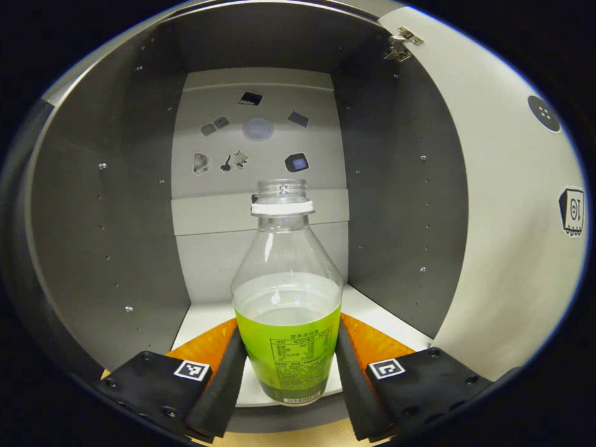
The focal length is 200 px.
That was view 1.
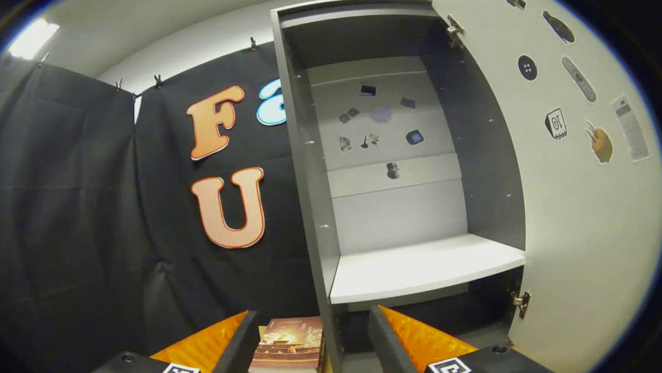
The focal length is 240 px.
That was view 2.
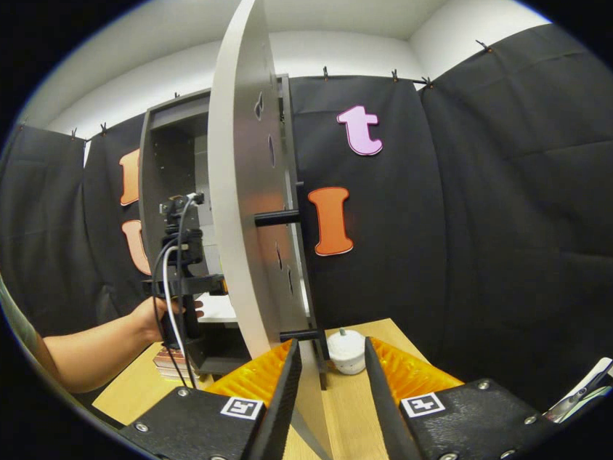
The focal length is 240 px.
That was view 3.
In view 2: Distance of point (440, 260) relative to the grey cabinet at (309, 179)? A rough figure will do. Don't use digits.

Twenty-eight centimetres

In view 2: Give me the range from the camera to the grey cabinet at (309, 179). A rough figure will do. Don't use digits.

Thirty-four centimetres

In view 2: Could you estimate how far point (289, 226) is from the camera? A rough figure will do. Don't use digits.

Seventy-six centimetres

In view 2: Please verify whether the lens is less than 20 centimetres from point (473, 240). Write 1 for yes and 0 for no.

0

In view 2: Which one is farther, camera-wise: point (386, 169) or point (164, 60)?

Point (164, 60)

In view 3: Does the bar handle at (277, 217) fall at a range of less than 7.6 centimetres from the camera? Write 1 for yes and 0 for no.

0

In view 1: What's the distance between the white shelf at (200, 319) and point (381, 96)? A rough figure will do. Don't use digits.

Fifty-three centimetres

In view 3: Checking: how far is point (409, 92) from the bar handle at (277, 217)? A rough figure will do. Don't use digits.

One hundred twenty-three centimetres

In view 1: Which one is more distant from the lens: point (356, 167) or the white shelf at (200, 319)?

Point (356, 167)

